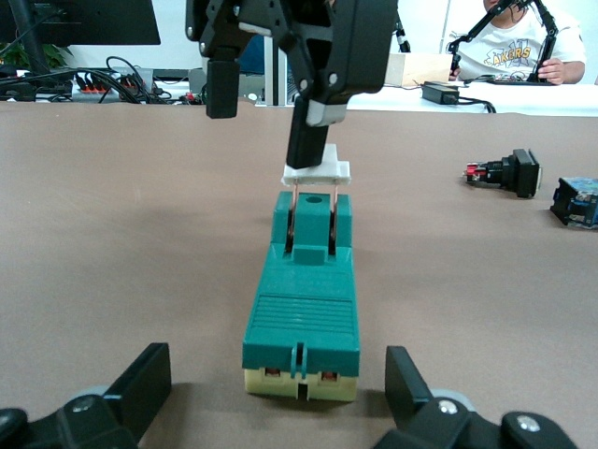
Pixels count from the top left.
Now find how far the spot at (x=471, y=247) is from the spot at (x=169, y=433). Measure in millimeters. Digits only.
215
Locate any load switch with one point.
(x=305, y=309)
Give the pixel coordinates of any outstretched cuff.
Not in the image
